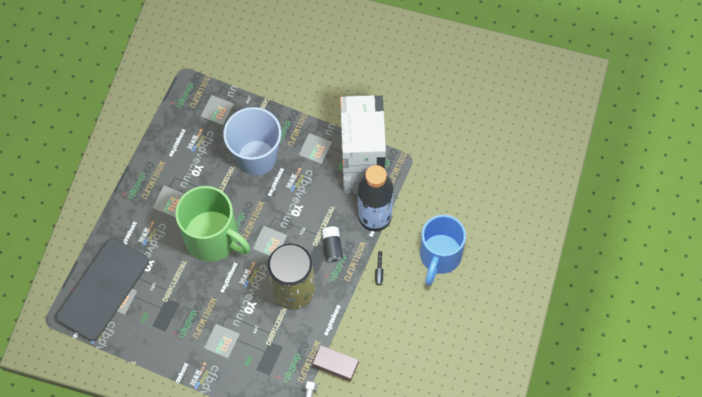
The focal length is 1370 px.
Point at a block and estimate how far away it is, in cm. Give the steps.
Position in the image: (335, 363)
Opposite edges: (316, 356), (354, 370)
Span in pixels = sqrt((354 - 316)^2 + (370 - 356)^2) = 40 px
True span ≈ 6.1 cm
Depth = focal length * true span / span in pixels = 1370 * 6.1 / 40 = 208.9 cm
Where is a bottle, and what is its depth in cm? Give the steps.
Position in the image: (375, 199)
Opposite edges: (358, 198), (392, 198)
Span in pixels = 392 - 358 = 34 px
True span ≈ 5.1 cm
Depth = focal length * true span / span in pixels = 1370 * 5.1 / 34 = 205.5 cm
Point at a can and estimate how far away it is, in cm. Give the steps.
Position in the image: (291, 275)
Opposite edges: (270, 280), (313, 272)
Span in pixels = sqrt((313 - 270)^2 + (280 - 272)^2) = 44 px
True span ≈ 6.4 cm
Depth = focal length * true span / span in pixels = 1370 * 6.4 / 44 = 199.3 cm
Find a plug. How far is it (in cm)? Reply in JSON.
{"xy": [379, 270], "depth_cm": 212.7}
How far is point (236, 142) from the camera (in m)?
2.19
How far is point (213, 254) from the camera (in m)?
2.12
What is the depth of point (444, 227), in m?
2.13
